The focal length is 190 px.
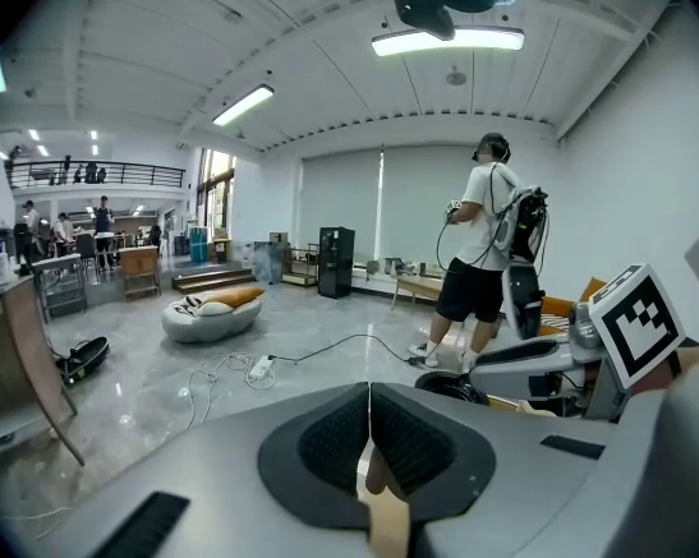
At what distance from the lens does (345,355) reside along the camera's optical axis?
1.39m

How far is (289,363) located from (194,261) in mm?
4872

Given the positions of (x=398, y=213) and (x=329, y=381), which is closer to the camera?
(x=329, y=381)

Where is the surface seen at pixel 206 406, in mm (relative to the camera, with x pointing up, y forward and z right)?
(-653, 769, -767)

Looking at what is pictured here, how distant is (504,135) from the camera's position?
1.96 meters

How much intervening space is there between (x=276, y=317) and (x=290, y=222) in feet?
7.91

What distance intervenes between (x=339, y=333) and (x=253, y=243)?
3077 mm

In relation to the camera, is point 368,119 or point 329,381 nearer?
point 329,381

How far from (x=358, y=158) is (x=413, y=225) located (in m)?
1.59

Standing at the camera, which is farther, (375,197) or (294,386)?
(375,197)

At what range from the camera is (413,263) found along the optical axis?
3033 millimetres

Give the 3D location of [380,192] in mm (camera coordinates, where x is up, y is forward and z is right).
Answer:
(1484, 3111, 503)

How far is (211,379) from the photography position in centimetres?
97.8

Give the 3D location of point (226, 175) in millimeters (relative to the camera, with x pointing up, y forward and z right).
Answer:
(3038, 4839, -3593)

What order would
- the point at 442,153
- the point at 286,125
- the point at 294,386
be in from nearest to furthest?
the point at 294,386
the point at 442,153
the point at 286,125

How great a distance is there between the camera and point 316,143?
10.542ft

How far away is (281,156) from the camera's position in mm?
3733

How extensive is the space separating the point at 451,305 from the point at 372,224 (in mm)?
2410

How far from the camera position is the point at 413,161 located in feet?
9.13

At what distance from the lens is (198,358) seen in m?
1.17

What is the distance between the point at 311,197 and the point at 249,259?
6.036ft

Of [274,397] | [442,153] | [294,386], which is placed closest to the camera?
[274,397]

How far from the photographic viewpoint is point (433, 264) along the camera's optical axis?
288.7 cm
